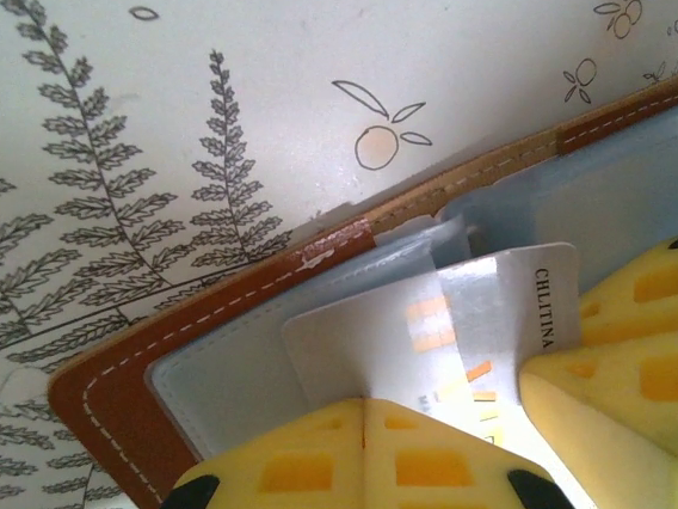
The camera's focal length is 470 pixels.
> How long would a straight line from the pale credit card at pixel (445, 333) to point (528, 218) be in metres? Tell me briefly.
Roughly 0.029 m in a straight line.
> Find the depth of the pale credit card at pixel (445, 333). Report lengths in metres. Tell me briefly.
Roughly 0.091 m.
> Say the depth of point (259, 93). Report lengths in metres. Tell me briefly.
0.071 m.
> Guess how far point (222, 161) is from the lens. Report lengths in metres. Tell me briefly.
Depth: 0.073 m.
